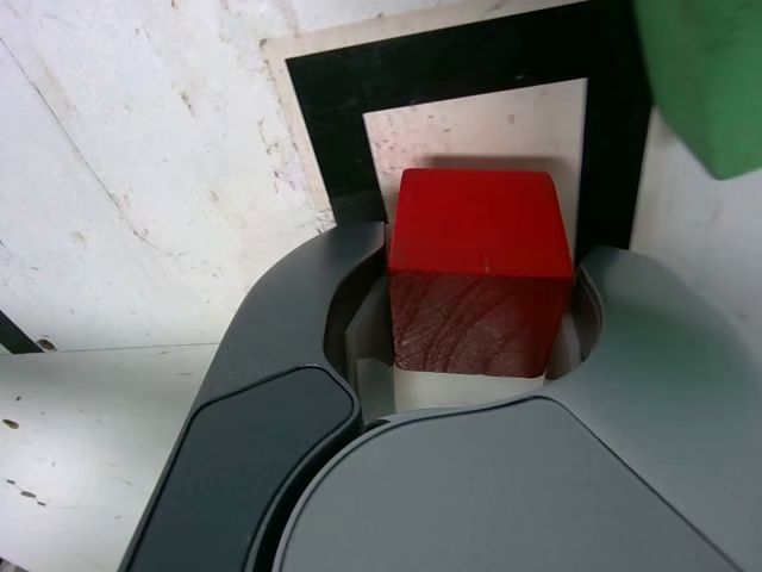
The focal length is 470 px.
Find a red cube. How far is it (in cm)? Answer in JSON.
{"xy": [482, 268], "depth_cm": 9.8}
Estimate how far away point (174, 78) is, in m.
0.133
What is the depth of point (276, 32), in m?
0.122
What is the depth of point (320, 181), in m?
0.151
